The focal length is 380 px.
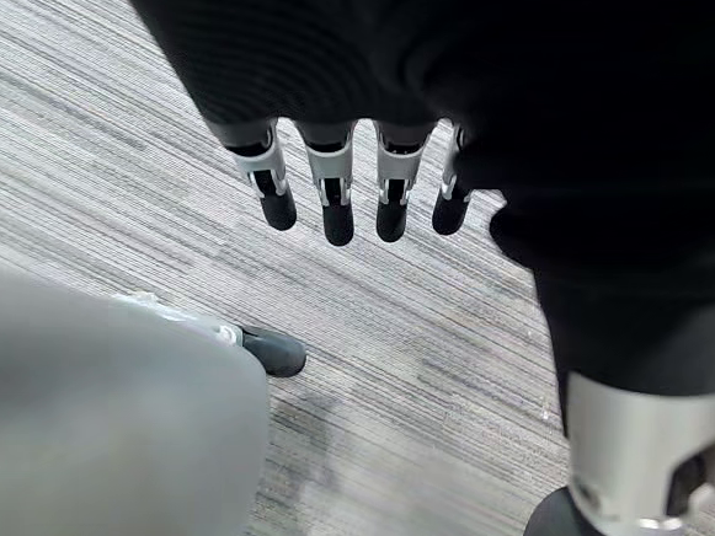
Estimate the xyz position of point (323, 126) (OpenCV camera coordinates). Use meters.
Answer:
(-0.009, -0.037, 0.104)

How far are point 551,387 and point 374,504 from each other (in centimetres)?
33.9

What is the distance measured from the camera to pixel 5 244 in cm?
51.7

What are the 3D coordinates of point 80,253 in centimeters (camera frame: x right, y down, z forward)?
(-38.4, -1.9, 53.4)

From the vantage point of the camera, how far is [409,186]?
0.555 feet

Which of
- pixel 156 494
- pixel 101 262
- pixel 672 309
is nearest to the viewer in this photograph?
pixel 672 309

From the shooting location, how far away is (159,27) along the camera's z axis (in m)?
0.068

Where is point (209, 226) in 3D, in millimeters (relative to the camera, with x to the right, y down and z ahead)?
(-219, -60, 573)

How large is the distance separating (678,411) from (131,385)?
0.170 m

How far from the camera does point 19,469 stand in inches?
4.25

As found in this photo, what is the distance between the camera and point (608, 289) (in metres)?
0.063

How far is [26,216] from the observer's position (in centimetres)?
53.1

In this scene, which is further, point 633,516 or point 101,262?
point 101,262

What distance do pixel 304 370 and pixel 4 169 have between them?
0.508 meters

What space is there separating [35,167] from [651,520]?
727mm

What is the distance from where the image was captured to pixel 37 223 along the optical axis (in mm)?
533

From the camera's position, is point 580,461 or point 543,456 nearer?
point 580,461

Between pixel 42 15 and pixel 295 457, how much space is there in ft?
2.515

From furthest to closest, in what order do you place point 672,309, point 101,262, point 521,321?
point 521,321 → point 101,262 → point 672,309

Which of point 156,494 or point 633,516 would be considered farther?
point 156,494

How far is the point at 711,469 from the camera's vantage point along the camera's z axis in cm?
8.0

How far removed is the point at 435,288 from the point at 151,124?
1.644ft

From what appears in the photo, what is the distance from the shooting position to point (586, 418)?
8.0cm
